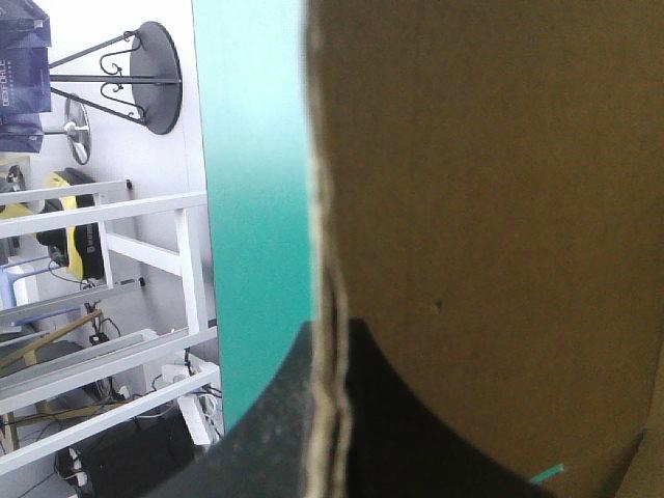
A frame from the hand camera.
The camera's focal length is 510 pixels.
- Find the real distance, not the image one, between pixel (x=79, y=402) and pixel (x=31, y=35). Measure in centimeters.
- around 158 centimeters
- camera distance: pixel (x=162, y=122) less than pixel (x=52, y=185)? Return a boolean.
- true
- which is nearer, pixel (x=281, y=312) or pixel (x=31, y=35)
- pixel (x=281, y=312)
- Let me know the depth of pixel (x=63, y=46). Measure in centimeters.
- around 282 centimeters
- Estimate how far pixel (x=52, y=185) lies from pixel (x=281, y=312) in the physical scene. Measure in centimeters.
- around 300 centimeters
- How far does the camera sit from pixel (x=79, y=402), in centimeters?
- around 233 centimeters
- How far into the scene is pixel (x=282, y=470), counting from the camera, in centimeters?
- around 6 centimeters
